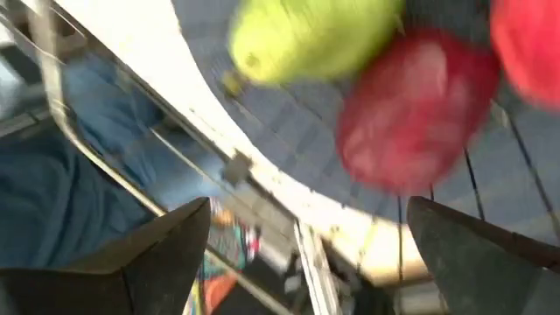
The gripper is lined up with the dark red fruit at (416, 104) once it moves 4.9 centimetres right and 3.5 centimetres up.
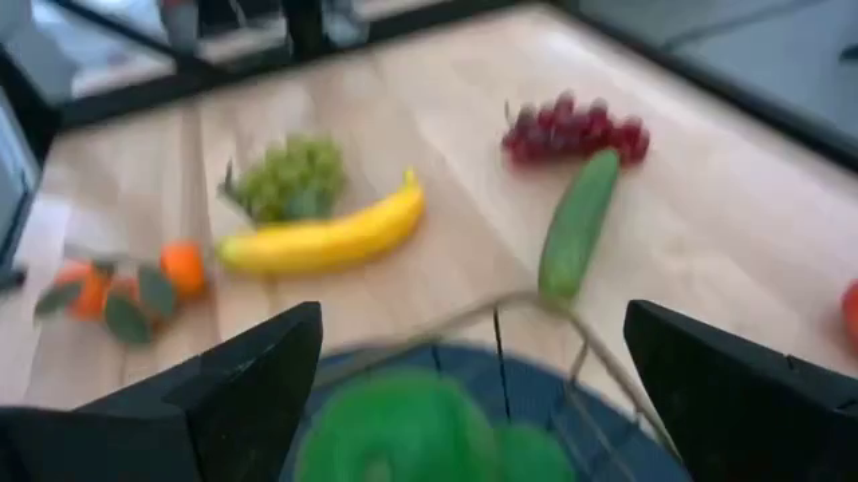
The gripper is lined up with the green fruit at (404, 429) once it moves 1.9 centimetres left and 4.6 centimetres down.
